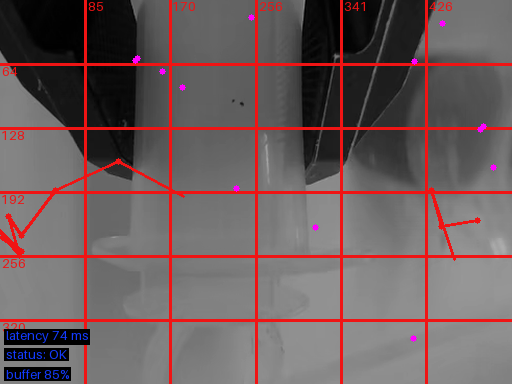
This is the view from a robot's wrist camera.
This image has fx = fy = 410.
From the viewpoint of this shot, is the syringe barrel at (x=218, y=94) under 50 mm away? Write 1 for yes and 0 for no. 0
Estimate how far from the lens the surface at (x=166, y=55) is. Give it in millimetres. around 78 mm
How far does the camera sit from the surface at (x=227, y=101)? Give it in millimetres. around 77 mm
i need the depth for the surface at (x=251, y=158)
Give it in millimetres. around 77 mm
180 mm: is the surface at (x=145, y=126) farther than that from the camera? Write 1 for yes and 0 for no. 0
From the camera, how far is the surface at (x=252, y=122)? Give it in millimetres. around 77 mm
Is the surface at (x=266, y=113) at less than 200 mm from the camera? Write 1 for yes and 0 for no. 1
